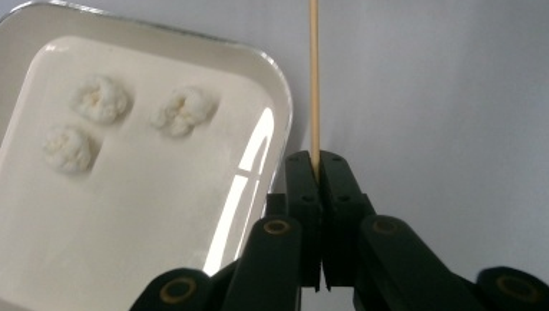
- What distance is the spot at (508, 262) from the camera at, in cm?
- Approximately 12.5 centimeters.
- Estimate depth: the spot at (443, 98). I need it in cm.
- Somewhere near 13.6 centimeters.
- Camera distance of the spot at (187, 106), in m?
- Somewhere near 0.139 meters.
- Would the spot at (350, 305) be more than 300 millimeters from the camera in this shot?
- No
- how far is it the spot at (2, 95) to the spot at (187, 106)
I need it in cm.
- That's roughly 9.8 centimeters.
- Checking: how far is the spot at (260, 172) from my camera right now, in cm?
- Maybe 14.1 centimeters.
